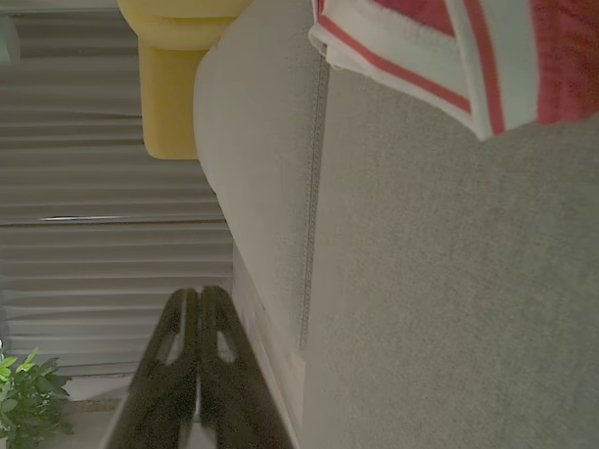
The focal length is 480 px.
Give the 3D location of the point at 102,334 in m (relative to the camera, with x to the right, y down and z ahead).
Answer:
(-1.677, 0.939, 3.870)

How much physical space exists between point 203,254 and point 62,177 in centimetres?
126.4

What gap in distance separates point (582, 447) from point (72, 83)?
373.3cm

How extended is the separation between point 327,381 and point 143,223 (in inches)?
139.95

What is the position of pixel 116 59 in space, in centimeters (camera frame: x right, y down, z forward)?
(-128.4, -118.1, 333.6)

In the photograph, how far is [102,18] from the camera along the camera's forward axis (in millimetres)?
3244

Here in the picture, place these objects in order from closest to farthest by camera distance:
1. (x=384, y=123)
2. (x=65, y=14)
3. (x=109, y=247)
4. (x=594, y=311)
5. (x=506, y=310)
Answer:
(x=594, y=311)
(x=506, y=310)
(x=384, y=123)
(x=65, y=14)
(x=109, y=247)

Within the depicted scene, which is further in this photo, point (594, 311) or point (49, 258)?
point (49, 258)

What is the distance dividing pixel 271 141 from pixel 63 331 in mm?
3800

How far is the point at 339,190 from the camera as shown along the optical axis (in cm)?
35.9

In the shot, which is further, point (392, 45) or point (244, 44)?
point (244, 44)

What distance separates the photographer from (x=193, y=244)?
3.849m

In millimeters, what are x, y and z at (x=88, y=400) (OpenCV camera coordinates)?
(-1542, 1306, 3273)

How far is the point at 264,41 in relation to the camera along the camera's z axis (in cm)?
73.8

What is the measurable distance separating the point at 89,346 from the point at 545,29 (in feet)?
14.179

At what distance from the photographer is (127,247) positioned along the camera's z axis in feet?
12.227

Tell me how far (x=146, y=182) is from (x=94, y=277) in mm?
913

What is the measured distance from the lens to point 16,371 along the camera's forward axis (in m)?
3.177

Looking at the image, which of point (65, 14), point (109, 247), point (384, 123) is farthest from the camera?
point (109, 247)

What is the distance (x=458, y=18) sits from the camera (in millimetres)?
151

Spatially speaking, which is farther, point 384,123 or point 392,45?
point 384,123

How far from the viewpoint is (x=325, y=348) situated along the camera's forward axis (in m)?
0.386

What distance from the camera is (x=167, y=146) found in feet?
9.143
